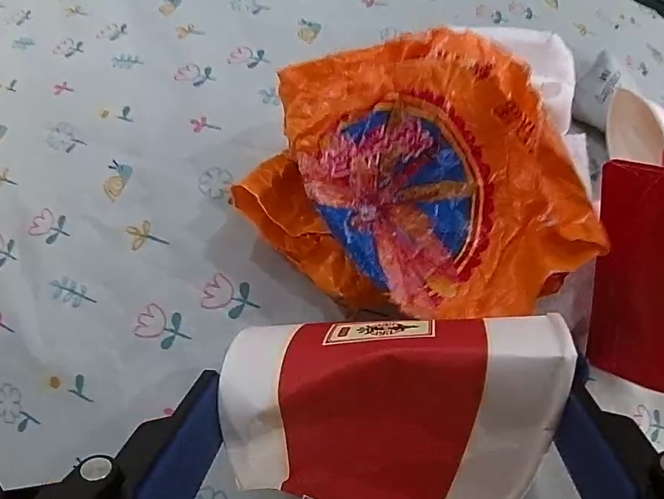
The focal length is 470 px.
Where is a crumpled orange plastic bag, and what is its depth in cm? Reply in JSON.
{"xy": [418, 184], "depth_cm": 15.8}
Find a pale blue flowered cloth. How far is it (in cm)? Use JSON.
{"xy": [3, 206], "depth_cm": 17.3}
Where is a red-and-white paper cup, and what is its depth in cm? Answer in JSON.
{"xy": [392, 420], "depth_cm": 10.6}
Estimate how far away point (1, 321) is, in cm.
15.2
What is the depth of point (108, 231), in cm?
18.0
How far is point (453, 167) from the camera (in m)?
0.16
